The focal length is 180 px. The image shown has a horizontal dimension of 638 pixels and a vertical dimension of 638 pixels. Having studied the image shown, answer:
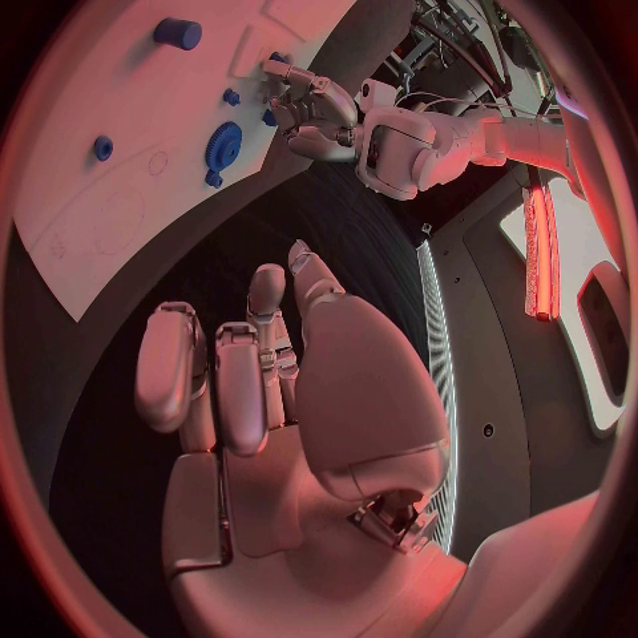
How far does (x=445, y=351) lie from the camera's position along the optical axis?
54.19 inches

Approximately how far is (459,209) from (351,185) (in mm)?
2007

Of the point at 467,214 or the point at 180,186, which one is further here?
the point at 467,214

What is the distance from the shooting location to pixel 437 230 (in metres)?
2.434

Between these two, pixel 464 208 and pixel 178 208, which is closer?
pixel 178 208

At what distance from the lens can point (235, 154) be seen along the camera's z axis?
19.8cm

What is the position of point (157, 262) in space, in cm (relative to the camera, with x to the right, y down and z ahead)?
(-24.5, -7.1, 21.3)

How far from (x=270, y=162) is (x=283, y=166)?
106mm

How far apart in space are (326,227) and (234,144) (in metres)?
1.007

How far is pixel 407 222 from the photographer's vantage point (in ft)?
8.080

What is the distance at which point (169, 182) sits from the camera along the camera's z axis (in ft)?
0.473

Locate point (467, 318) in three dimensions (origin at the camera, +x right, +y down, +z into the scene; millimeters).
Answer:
(1471, -4, 1349)

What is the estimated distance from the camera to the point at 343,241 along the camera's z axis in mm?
1204

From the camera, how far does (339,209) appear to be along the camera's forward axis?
1.365 m

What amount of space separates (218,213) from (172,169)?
7.56 inches

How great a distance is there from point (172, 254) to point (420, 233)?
3.158 metres

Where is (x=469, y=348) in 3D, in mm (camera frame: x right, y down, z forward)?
(1343, 208, 1190)

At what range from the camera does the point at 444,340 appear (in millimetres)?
1450

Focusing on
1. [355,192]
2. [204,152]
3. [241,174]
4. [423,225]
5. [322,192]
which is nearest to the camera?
[204,152]

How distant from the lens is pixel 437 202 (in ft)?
7.364

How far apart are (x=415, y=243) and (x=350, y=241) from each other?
6.455 ft

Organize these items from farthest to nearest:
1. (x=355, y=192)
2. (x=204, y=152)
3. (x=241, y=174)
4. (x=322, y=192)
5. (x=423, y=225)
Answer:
(x=423, y=225) → (x=355, y=192) → (x=322, y=192) → (x=241, y=174) → (x=204, y=152)

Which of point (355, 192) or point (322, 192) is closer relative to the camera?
point (322, 192)
